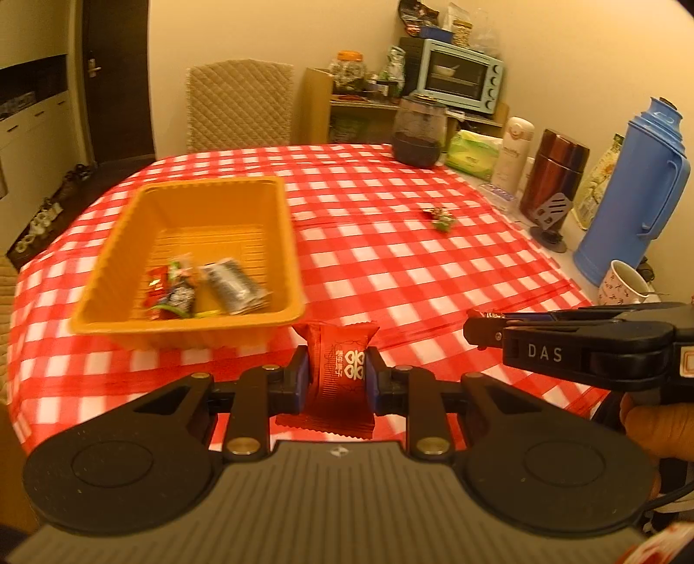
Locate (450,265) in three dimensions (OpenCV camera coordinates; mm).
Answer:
(156, -11, 429)

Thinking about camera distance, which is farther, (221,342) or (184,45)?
(184,45)

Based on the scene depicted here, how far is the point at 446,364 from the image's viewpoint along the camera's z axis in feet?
0.978

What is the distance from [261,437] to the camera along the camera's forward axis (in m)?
0.063

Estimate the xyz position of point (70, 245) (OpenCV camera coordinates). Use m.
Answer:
(-0.411, -0.043, 0.367)

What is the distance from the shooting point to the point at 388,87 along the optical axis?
3.924 feet

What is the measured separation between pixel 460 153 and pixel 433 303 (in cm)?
53.7

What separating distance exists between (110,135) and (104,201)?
2841 mm

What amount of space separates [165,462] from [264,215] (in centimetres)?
42.0

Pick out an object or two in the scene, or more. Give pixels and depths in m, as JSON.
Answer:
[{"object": "red packet", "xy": [341, 373], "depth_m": 0.136}, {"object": "yellow tray", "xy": [278, 319], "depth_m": 0.241}]

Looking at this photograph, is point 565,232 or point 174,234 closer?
point 174,234

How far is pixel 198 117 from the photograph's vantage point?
1.077 meters

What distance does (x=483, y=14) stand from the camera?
1.067 metres

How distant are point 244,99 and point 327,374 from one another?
1.271m

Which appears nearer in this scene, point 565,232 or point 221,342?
point 221,342

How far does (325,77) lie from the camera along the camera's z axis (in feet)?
3.395

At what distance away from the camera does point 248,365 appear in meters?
0.277

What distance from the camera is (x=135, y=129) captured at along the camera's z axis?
240.5 centimetres
